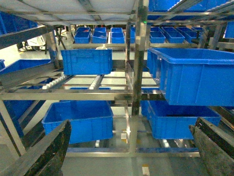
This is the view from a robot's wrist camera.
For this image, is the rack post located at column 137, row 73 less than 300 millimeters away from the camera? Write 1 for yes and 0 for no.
0
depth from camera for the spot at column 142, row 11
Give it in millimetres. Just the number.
529
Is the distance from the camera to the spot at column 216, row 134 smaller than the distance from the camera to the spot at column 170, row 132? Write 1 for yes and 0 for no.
1
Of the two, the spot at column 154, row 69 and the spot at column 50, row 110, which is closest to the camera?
spot at column 154, row 69
